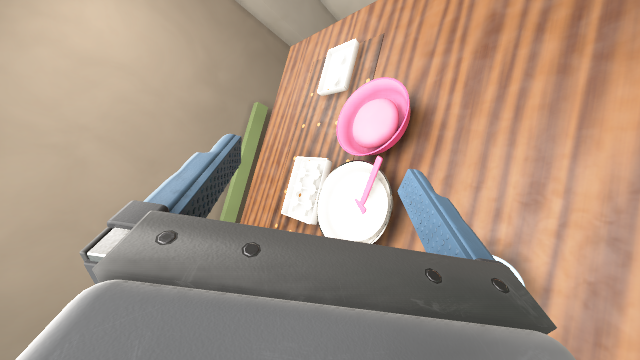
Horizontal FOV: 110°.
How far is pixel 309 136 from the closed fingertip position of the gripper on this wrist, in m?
0.822

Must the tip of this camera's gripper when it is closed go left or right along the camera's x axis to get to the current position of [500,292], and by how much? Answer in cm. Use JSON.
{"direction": "right", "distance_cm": 4.7}

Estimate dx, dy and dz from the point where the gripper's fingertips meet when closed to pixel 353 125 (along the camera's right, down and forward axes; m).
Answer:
(0.105, -0.167, 0.581)

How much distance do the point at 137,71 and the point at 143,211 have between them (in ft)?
5.936

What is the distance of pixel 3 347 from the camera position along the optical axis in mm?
1141

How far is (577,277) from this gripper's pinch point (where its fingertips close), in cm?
50.4

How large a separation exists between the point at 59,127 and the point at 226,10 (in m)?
1.295

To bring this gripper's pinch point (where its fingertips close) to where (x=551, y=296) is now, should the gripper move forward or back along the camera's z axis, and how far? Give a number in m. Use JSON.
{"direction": "forward", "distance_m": 0.234}

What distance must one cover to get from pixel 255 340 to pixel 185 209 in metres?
0.060

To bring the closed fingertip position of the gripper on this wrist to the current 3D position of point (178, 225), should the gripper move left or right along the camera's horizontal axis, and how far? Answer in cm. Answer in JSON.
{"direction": "left", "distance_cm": 4.1}

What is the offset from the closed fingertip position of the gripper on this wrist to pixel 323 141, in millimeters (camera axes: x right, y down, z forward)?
(10, -141, 733)

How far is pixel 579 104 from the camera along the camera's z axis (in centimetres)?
42.0

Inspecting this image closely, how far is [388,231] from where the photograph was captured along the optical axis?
615mm

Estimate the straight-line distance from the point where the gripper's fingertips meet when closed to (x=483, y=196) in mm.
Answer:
486

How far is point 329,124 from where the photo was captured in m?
0.885

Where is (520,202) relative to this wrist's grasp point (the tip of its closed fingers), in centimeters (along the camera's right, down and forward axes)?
(39.0, 5.4, 29.1)

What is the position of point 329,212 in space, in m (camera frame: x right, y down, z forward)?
(0.031, 0.106, 0.735)

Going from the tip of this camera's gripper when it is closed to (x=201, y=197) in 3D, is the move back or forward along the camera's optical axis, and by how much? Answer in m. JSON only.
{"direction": "back", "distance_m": 0.056}

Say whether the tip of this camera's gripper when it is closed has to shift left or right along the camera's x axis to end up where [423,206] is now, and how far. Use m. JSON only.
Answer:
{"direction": "right", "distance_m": 0.055}

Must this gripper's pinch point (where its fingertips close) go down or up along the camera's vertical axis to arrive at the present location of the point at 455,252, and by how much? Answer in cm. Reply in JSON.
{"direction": "down", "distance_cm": 4.1}
